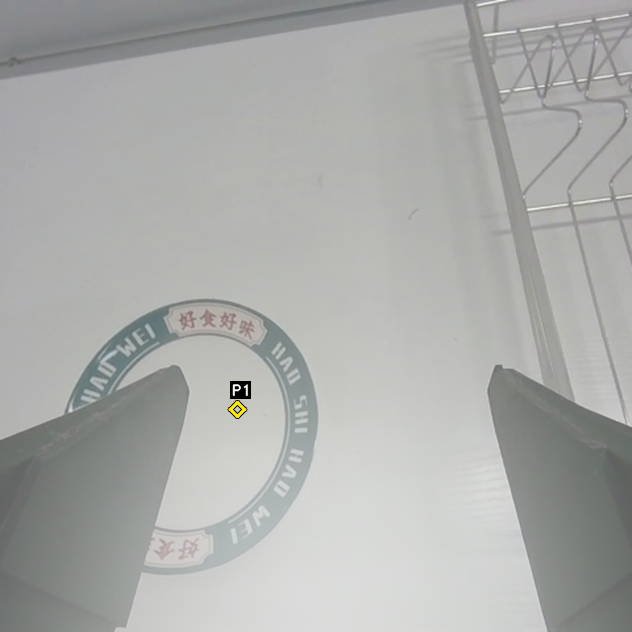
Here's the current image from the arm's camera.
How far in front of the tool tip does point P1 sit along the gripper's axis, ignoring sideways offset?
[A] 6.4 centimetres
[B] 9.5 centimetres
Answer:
[B]
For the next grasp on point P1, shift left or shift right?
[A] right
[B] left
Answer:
[B]
